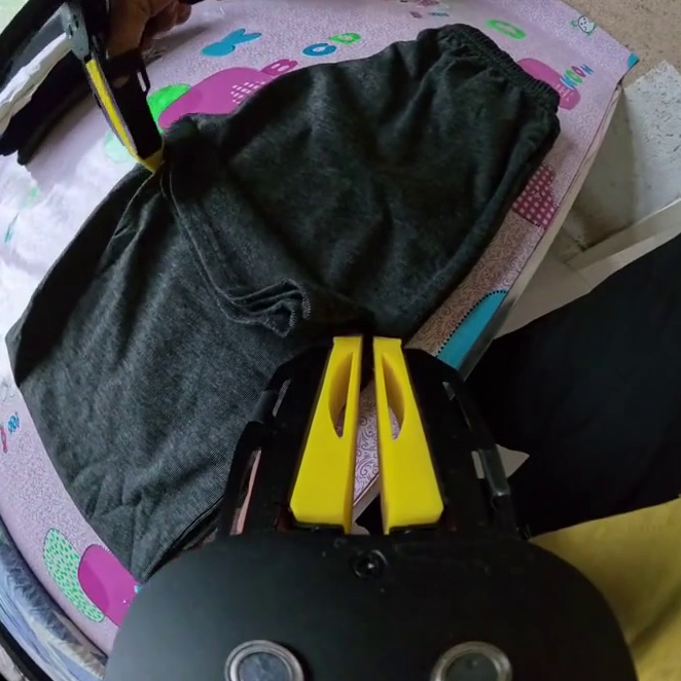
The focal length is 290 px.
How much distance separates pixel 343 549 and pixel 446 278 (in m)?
0.229

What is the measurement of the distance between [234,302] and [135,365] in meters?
0.119

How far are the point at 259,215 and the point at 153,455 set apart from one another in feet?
0.769

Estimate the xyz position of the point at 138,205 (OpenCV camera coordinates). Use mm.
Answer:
(-211, -136, 242)

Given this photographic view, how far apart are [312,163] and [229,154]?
0.087m

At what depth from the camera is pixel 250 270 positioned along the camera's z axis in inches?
9.33

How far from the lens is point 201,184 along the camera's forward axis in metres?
0.244

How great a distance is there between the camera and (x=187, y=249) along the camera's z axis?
25.0 cm

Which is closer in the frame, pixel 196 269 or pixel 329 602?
pixel 329 602

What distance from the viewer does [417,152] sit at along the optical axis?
25.2 centimetres

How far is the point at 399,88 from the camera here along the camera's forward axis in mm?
257

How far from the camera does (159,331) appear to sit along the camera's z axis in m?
0.241

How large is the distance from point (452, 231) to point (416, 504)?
0.808 feet

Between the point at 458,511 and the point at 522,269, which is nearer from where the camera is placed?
the point at 458,511

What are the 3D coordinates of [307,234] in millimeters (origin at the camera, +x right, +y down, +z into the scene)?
(-31, -94, 248)

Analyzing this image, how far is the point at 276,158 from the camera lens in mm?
259

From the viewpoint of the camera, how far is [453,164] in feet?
0.814

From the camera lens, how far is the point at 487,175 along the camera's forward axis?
248 millimetres

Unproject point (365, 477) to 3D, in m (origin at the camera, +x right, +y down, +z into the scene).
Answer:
(0.019, 0.113, 0.223)

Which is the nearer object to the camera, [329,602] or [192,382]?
[329,602]

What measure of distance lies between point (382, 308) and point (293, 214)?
0.387 feet
